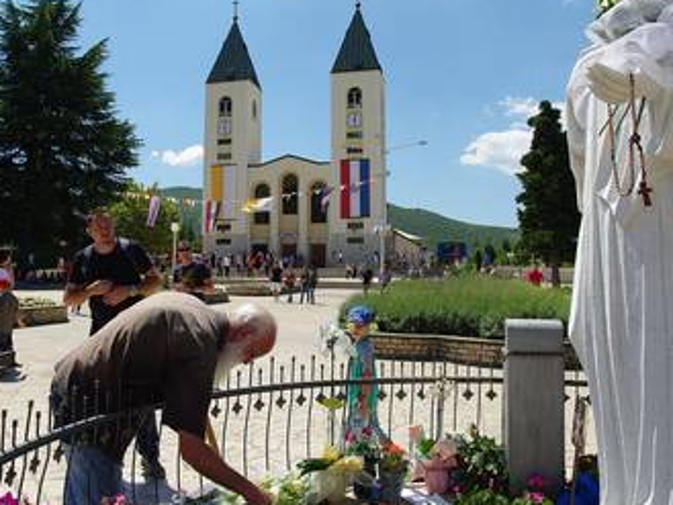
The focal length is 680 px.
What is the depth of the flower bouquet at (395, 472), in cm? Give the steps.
Edge pixels: (397, 445), (386, 502)
Actual size ≈ 36.7 cm
Size in the image = sqrt((397 - 386)^2 + (502 - 445)^2) = 58 px
Depth = focal length * actual size / size in the image = 680 * 36.7 / 58 = 430.3 cm
